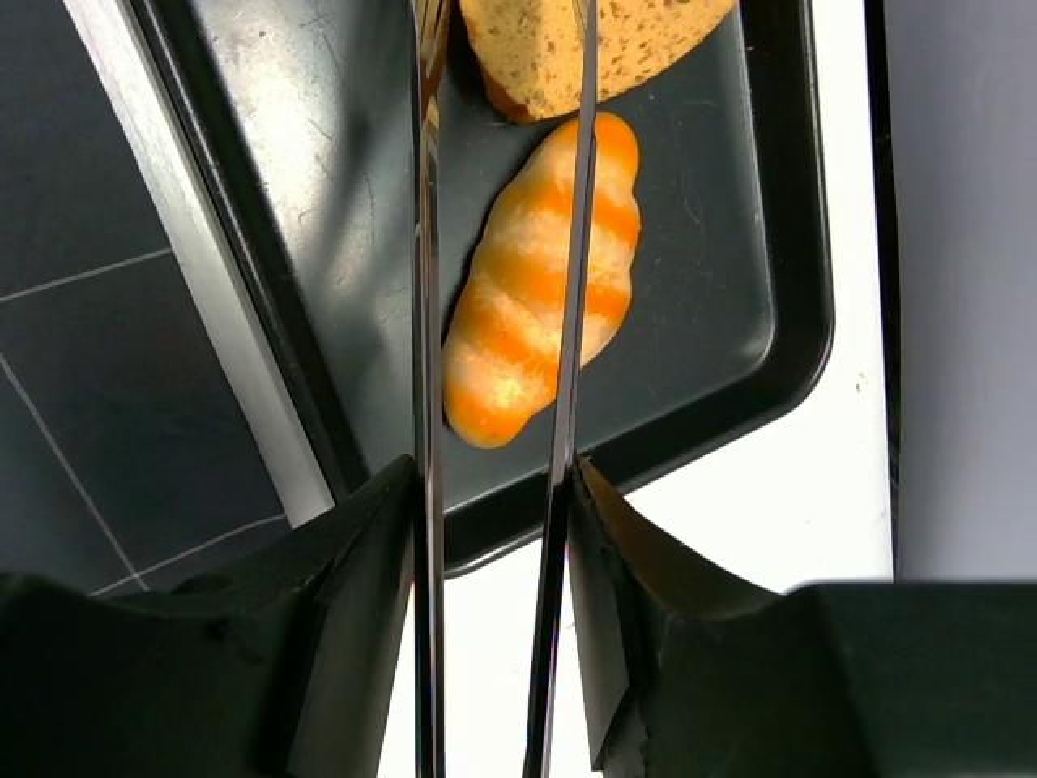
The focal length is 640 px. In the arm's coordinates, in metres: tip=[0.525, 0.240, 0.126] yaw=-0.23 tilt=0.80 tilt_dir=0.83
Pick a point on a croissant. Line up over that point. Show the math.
Croissant: at (503, 347)
Going straight down, the gripper lands at: (380, 389)
Error right in the picture ≈ 0.037 m
Error up in the picture ≈ 0.017 m
Picture right, in the arm's axes = (cos(yaw), sin(yaw)) = (cos(-0.23), sin(-0.23)) = (0.974, -0.228)
Picture up, in the arm's axes = (-sin(yaw), cos(yaw)) = (0.228, 0.974)
Move = error right × picture right + error up × picture up = 0.037 × (0.974, -0.228) + 0.017 × (0.228, 0.974) = (0.040, 0.008) m
New position = tip + move = (0.525, 0.240) + (0.040, 0.008) = (0.565, 0.248) m
Length of the move = √(0.040² + 0.008²) = 0.041 m
Already lined up (within 0.02 m)? 0.041 ≥ 0.02, so no
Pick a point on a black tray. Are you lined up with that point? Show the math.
Black tray: at (289, 93)
Going straight down, the gripper lands at: (380, 389)
Error right in the picture ≈ -0.027 m
Error up in the picture ≈ 0.101 m
Picture right, in the arm's axes = (cos(yaw), sin(yaw)) = (cos(-0.23), sin(-0.23)) = (0.974, -0.228)
Picture up, in the arm's axes = (-sin(yaw), cos(yaw)) = (0.228, 0.974)
Move = error right × picture right + error up × picture up = -0.027 × (0.974, -0.228) + 0.101 × (0.228, 0.974) = (-0.003, 0.105) m
New position = tip + move = (0.525, 0.240) + (-0.003, 0.105) = (0.522, 0.345) m
Length of the move = √((-0.003)² + 0.105²) = 0.105 m
Lined up (within 0.02 m)? 0.105 ≥ 0.02, so no
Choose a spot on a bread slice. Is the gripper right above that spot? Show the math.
Bread slice: at (527, 41)
Going straight down, the gripper lands at: (380, 389)
Error right in the picture ≈ 0.047 m
Error up in the picture ≈ 0.119 m
Picture right, in the arm's axes = (cos(yaw), sin(yaw)) = (cos(-0.23), sin(-0.23)) = (0.974, -0.228)
Picture up, in the arm's axes = (-sin(yaw), cos(yaw)) = (0.228, 0.974)
Move = error right × picture right + error up × picture up = 0.047 × (0.974, -0.228) + 0.119 × (0.228, 0.974) = (0.073, 0.105) m
New position = tip + move = (0.525, 0.240) + (0.073, 0.105) = (0.598, 0.345) m
Length of the move = √(0.073² + 0.105²) = 0.128 m
Lined up (within 0.02 m)? 0.128 ≥ 0.02, so no
